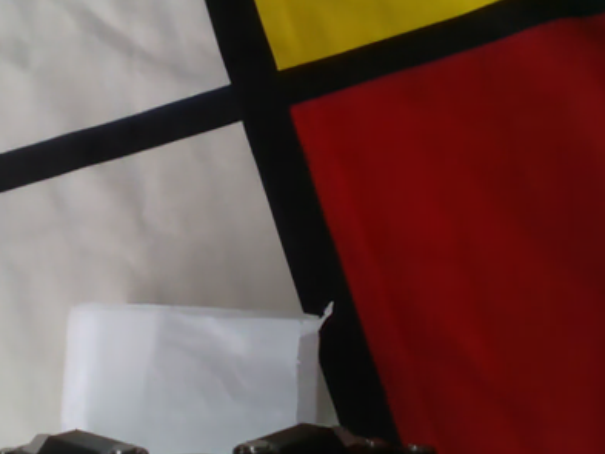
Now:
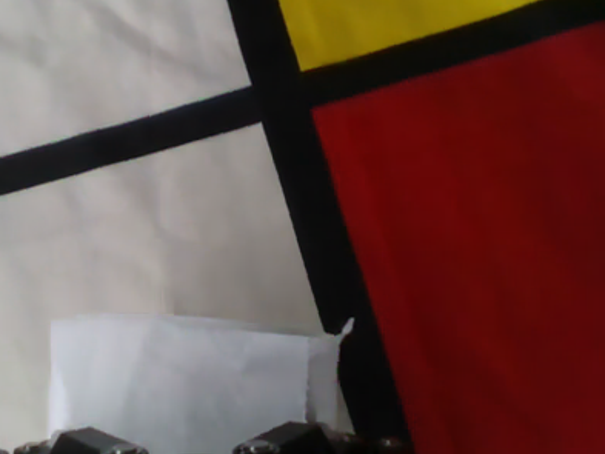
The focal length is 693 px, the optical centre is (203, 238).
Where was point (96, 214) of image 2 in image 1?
[82, 212]
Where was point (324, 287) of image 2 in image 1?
[305, 277]
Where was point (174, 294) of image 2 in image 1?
[160, 288]
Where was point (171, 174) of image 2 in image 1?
[155, 171]
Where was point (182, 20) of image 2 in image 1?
[163, 23]
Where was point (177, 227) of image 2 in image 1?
[162, 222]
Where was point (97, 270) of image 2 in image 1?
[84, 266]
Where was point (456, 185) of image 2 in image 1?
[430, 177]
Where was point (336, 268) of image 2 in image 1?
[316, 259]
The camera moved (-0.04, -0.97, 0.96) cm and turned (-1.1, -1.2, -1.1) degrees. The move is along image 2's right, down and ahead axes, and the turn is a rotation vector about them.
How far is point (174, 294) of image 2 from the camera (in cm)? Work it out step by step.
In image 1: (160, 288)
Lens distortion: small
With the camera's turn undone = (160, 288) rotated by (1.1, 1.2, 1.1) degrees = (174, 274)
Shift in y = 274 - 294 = -20 px
Pixels from centre = 274 - 238 = 36 px
Depth = (focal length · move down - pixels from centre · move ahead) / shift = (693 · (-0.97) - 36 · 0.96) / (-20) = (-672.21 - 34.56) / (-20) = -706.77 / (-20) = 35.3 cm
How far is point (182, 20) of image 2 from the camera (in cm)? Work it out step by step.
In image 1: (163, 23)
Lens distortion: small
With the camera's turn undone = (163, 23) rotated by (1.1, 1.2, 1.1) degrees = (182, 8)
Shift in y = 8 - 20 = -12 px
Pixels from centre = 8 - 238 = -230 px
Depth = (focal length · move down - pixels from centre · move ahead) / shift = (693 · (-0.97) - (-230) · 0.96) / (-12) = (-672.21 - (-220.8)) / (-12) = -451.41 / (-12) = 37.6 cm
